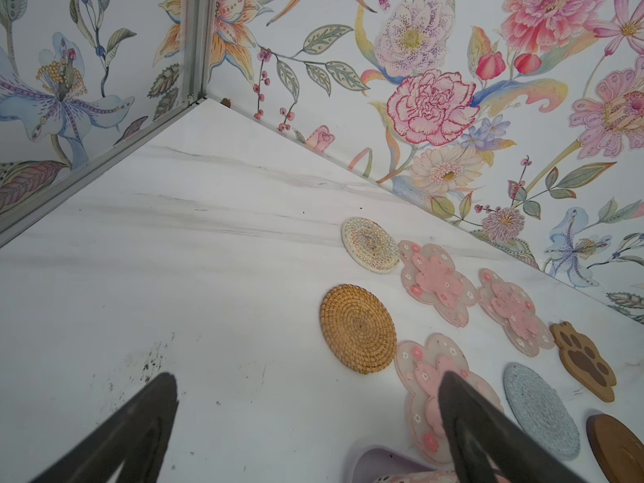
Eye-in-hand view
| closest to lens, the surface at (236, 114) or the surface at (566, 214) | the surface at (236, 114) |
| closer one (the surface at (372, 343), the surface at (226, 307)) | the surface at (226, 307) |
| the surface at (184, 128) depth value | 43.9 centimetres |
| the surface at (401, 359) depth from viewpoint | 34.7 centimetres |
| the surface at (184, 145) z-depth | 41.7 centimetres |
